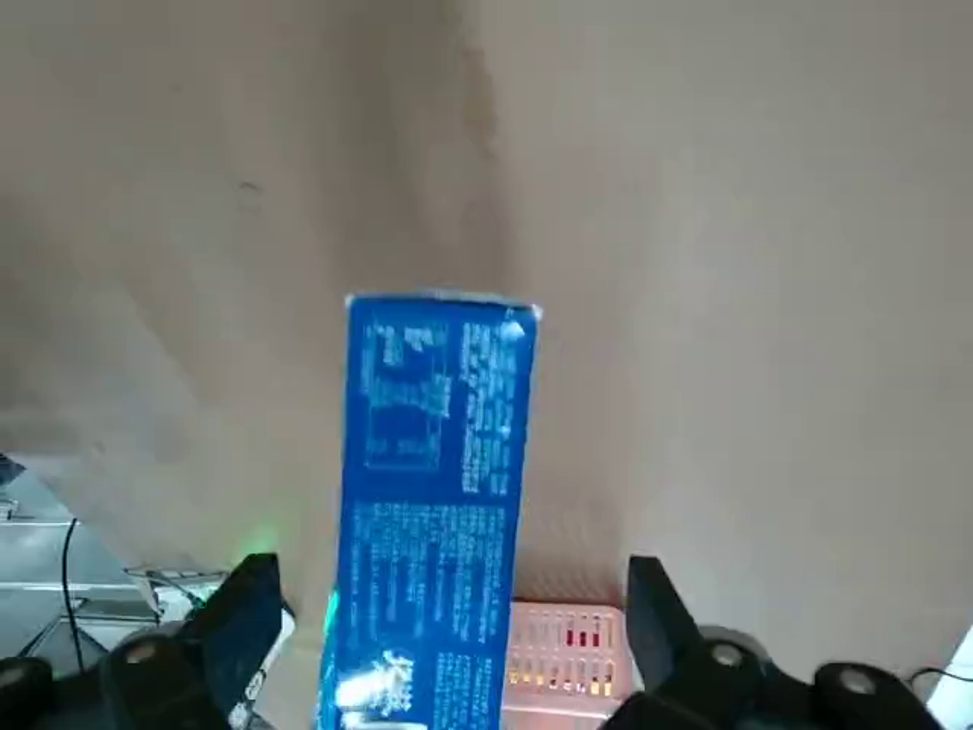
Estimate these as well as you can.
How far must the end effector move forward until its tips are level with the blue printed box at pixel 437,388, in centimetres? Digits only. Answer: 4.7
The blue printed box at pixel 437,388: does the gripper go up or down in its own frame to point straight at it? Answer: up
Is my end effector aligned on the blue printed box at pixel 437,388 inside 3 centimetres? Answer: Nope.
